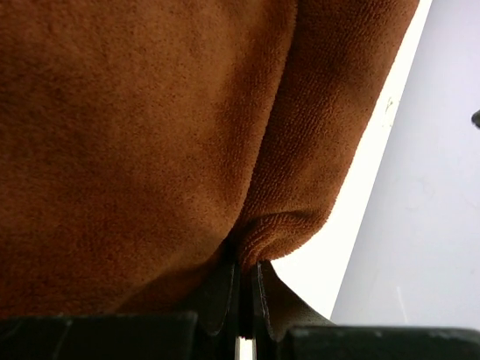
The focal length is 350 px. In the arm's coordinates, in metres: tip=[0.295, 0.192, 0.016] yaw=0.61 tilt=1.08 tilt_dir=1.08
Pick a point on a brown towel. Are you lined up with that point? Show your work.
Brown towel: at (139, 131)
Where the gripper would land if lowered vertically: (245, 257)
Error right in the image ≈ -0.049 m
Error up in the image ≈ 0.063 m
Image right, in the arm's axes = (cos(yaw), sin(yaw)) = (cos(0.61), sin(0.61)) = (0.820, 0.573)
Image up, in the arm's axes = (-sin(yaw), cos(yaw)) = (-0.573, 0.820)
Move = error right × image right + error up × image up = -0.049 × (0.820, 0.573) + 0.063 × (-0.573, 0.820) = (-0.076, 0.024) m
New position = tip + move = (0.295, 0.192) + (-0.076, 0.024) = (0.219, 0.216) m
Length of the move = √((-0.076)² + 0.024²) = 0.080 m
Lined up (within 0.02 m)? 0.080 ≥ 0.02, so no
